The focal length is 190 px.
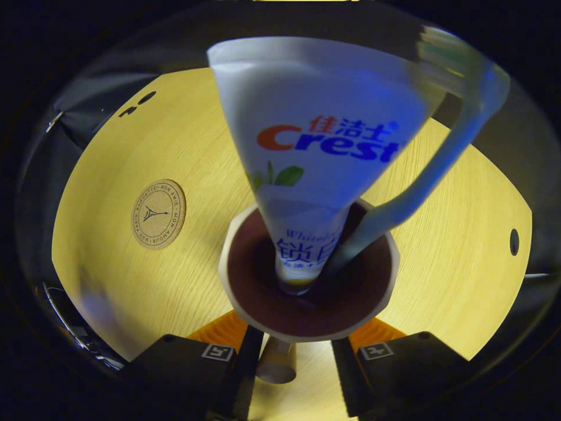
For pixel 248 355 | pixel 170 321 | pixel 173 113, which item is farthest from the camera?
pixel 173 113

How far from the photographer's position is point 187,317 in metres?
0.159

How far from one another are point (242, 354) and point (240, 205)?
15.1 centimetres

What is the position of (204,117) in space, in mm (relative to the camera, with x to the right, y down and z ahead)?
(-114, -155, 230)

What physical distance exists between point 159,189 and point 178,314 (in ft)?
0.567

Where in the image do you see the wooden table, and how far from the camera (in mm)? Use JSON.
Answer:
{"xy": [445, 263], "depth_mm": 146}

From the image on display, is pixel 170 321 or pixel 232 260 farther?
pixel 170 321

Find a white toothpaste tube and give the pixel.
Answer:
[322,134]

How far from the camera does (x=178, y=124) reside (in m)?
0.233

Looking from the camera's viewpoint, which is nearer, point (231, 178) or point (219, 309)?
point (219, 309)

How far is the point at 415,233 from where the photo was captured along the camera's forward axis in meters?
0.161

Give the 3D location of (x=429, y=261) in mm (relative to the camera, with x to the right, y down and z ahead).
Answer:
(162, 63, 150)

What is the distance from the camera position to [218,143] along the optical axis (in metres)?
0.211

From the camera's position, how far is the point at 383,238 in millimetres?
80

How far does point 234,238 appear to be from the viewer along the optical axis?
8.2 cm

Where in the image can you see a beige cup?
(309, 336)

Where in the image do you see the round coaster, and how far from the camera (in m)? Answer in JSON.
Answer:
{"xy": [158, 213], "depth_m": 0.195}

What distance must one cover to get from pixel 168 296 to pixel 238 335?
14.0 cm

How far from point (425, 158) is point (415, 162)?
0.025 m

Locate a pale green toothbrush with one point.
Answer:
[433,175]

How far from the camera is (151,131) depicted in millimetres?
240

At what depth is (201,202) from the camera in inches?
7.56
